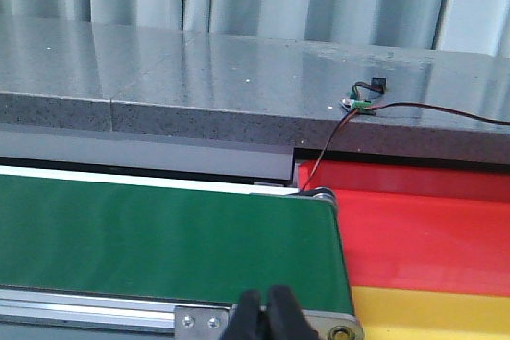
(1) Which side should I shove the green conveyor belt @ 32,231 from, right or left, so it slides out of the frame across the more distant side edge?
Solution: left
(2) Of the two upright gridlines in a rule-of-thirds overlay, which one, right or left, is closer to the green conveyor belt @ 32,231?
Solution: left
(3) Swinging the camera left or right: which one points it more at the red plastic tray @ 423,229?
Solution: right
